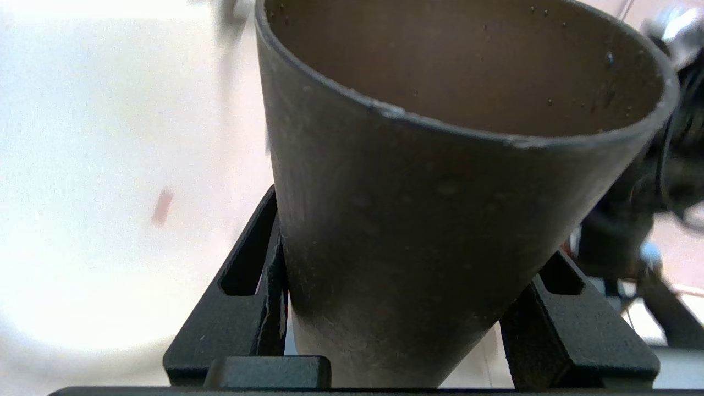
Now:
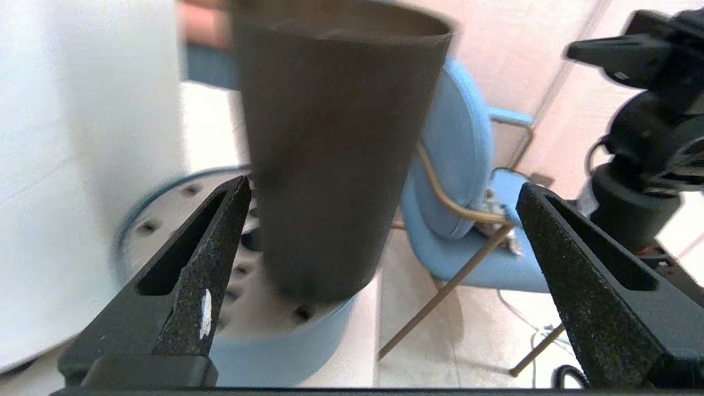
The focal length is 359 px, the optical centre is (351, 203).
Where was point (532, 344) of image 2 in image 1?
hidden
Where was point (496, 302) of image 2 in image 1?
hidden
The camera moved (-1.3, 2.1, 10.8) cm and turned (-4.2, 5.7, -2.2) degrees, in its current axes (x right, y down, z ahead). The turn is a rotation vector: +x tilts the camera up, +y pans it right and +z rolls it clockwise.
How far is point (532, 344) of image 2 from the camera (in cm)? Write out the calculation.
In image 1: hidden, so can't triangulate
Depth ~ 119.3 cm
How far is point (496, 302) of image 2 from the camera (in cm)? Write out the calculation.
In image 1: hidden, so can't triangulate
Depth ~ 130.9 cm
